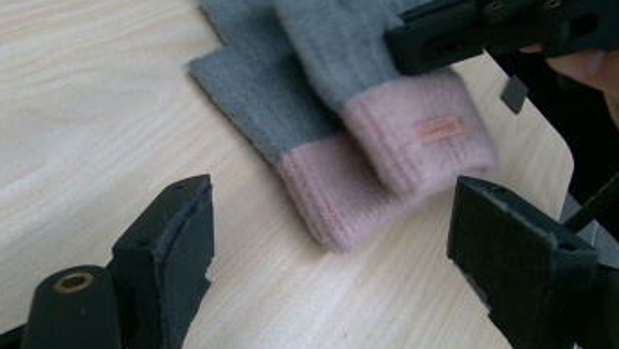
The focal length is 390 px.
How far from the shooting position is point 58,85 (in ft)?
0.52

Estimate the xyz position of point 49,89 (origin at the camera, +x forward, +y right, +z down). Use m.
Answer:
(0.155, -0.105, -0.035)

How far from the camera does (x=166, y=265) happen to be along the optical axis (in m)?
0.07

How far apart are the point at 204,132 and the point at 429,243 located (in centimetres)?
13.7

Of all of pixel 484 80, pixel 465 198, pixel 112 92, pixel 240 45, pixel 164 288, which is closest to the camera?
pixel 164 288

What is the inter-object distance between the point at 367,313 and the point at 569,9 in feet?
0.48

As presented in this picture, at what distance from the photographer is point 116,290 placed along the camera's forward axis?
0.07m

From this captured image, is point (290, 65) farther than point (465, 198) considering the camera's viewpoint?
Yes

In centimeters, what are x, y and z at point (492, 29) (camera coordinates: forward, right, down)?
(16.1, 7.4, -5.9)

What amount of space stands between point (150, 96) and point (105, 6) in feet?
0.17

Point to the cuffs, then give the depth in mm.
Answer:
(385, 168), 170 mm

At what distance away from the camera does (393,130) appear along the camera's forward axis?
173mm

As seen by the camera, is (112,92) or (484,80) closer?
(112,92)

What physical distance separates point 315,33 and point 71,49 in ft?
0.35

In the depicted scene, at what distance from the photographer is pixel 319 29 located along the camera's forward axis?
177 mm

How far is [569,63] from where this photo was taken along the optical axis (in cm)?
16.3

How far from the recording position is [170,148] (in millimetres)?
170

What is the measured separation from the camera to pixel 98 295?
61 millimetres
